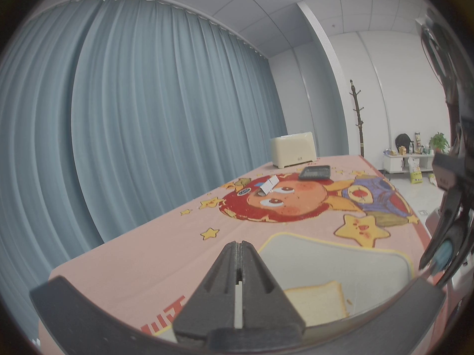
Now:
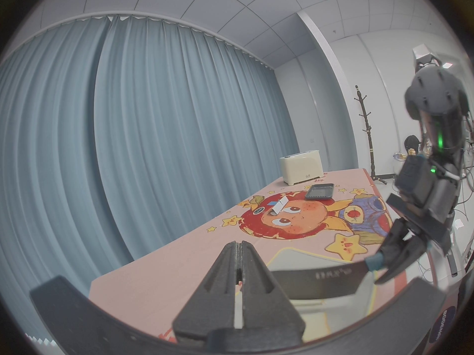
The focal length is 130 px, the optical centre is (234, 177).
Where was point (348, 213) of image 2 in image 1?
[353, 193]
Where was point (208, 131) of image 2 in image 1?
[194, 113]
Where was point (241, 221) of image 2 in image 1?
[222, 203]
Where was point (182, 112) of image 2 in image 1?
[167, 91]
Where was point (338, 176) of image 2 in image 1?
[332, 161]
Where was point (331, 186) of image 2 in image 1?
[327, 167]
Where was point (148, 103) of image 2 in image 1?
[131, 79]
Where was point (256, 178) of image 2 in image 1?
[243, 164]
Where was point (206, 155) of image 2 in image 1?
[190, 137]
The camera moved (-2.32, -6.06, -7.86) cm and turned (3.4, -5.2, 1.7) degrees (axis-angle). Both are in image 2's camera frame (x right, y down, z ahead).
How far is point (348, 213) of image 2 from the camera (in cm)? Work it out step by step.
Match in image 1: (353, 193)
Lens distortion: too large to triangulate
Depth ~ 28.7 cm
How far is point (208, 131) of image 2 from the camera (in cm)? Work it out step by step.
Match in image 1: (194, 113)
Lens distortion: too large to triangulate
Depth ~ 118.8 cm
